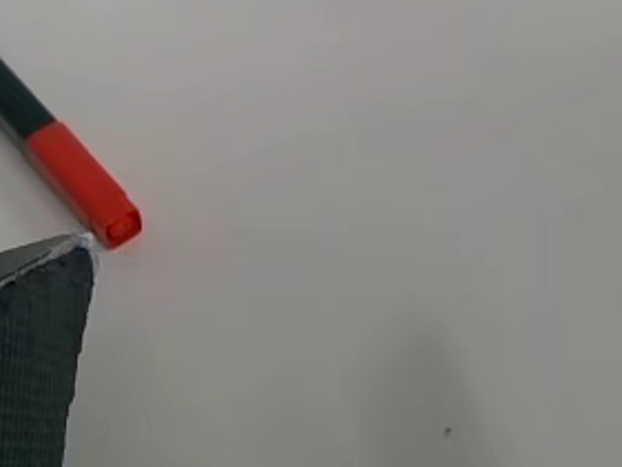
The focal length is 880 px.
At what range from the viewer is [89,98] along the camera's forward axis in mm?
201

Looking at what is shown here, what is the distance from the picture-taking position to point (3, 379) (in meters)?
0.076

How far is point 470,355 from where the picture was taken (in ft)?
0.522

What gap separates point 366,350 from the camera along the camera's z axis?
15.9 centimetres

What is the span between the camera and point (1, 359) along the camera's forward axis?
0.250ft

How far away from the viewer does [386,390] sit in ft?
0.505

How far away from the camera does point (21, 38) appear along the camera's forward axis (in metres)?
0.214

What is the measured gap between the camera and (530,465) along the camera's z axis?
5.71 inches
